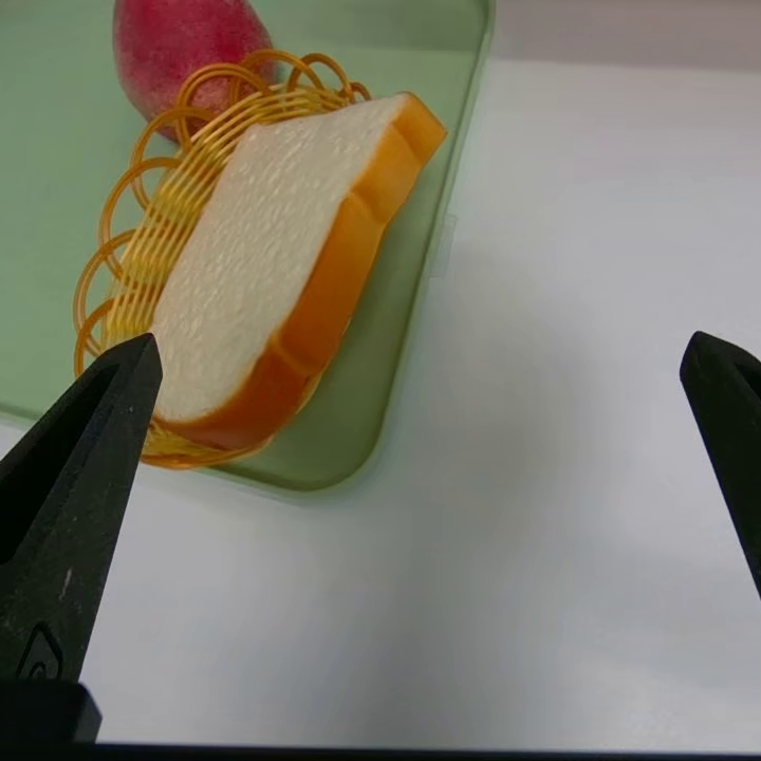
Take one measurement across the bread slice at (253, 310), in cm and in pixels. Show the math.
True span ~ 13.0 cm
Edge pixels: (189, 438), (358, 103)
Span in pixels = sqrt((358 - 189)**2 + (438 - 103)**2) = 375 px
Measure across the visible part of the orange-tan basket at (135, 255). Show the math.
True span ~ 14.2 cm
Edge pixels: (74, 301), (313, 52)
Span in pixels = sqrt((313 - 74)**2 + (301 - 52)**2) = 345 px
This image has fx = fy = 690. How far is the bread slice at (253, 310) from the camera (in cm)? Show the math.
Depth = focal length * true span / span in pixels = 690 * 13.0 / 375 = 23.9 cm
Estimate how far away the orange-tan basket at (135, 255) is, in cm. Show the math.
Depth = focal length * true span / span in pixels = 690 * 14.2 / 345 = 28.4 cm
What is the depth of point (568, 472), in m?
0.270
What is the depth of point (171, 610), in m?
0.294
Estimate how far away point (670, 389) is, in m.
0.269
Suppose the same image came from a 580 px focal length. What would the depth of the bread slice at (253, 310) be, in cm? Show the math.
Depth = focal length * true span / span in pixels = 580 * 13.0 / 375 = 20.1 cm
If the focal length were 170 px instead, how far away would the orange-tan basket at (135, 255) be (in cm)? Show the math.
Depth = focal length * true span / span in pixels = 170 * 14.2 / 345 = 7.0 cm
